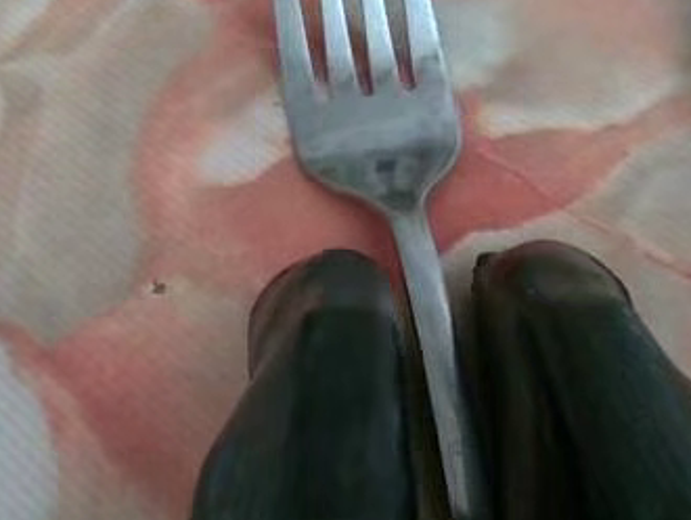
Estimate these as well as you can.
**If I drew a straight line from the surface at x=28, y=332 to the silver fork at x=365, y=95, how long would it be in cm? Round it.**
6

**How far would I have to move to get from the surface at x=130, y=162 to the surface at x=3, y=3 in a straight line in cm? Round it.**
4

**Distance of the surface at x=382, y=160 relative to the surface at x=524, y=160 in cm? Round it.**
2

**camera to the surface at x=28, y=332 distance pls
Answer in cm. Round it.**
11

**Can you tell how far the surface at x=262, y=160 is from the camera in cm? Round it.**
12

